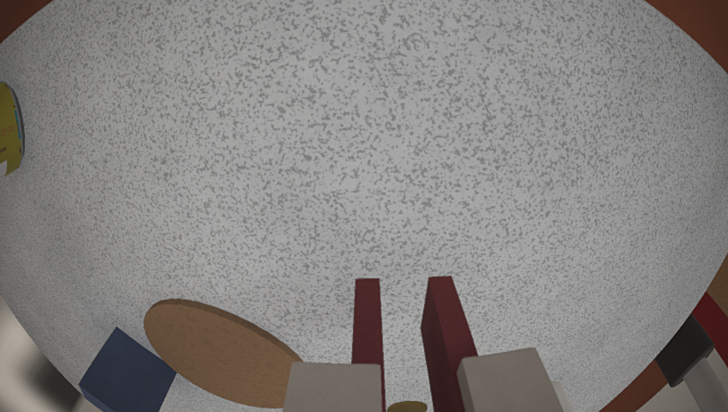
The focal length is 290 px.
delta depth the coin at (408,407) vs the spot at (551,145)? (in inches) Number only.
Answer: 2.8
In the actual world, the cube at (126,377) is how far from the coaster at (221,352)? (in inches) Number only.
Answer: 3.3
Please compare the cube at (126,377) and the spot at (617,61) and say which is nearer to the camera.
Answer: spot at (617,61)
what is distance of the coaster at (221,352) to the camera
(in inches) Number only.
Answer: 4.9
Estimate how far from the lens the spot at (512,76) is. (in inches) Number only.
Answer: 2.7
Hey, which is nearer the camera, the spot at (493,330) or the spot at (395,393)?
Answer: spot at (493,330)
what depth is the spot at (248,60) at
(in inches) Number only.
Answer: 2.7
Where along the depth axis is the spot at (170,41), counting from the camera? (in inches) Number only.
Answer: 2.5
